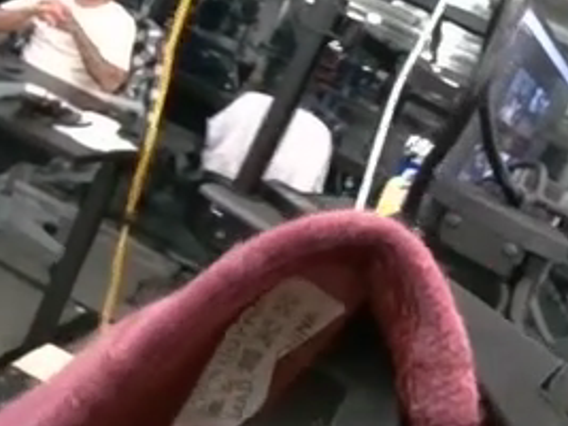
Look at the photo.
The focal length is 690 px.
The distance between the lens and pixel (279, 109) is 129 centimetres.
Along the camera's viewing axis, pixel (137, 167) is 222 centimetres out.
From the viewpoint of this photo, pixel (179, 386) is 8 centimetres away.
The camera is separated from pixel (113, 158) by 203 centimetres.
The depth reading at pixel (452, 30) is 312 centimetres.
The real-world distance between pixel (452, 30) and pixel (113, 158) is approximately 181 centimetres.
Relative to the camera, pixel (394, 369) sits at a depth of 7 centimetres.
